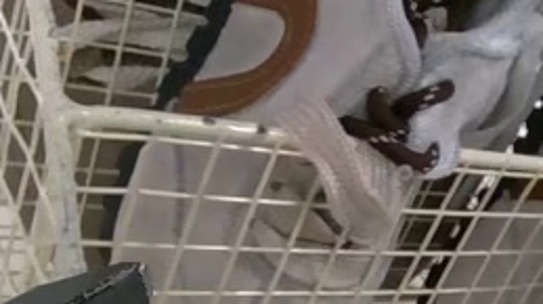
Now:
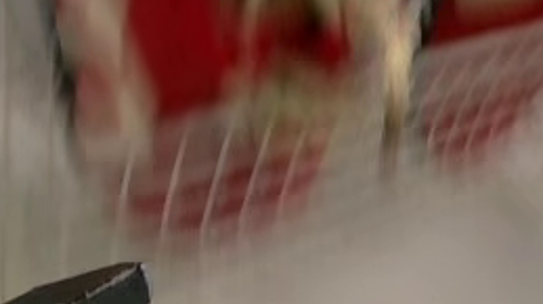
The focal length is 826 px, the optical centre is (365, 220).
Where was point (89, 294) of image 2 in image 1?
on the gripper
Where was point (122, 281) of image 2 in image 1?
on the gripper
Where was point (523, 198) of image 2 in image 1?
out of view
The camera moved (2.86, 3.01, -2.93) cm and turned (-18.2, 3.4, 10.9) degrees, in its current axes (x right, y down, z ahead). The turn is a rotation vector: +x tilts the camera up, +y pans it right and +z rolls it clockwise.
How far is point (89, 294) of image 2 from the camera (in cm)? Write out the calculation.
Same point in image 1: it moves with the camera, so can't triangulate
Depth by eye ≈ 8.1 cm
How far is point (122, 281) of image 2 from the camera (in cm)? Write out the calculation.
Same point in image 1: it moves with the camera, so can't triangulate
Depth by eye ≈ 9.2 cm
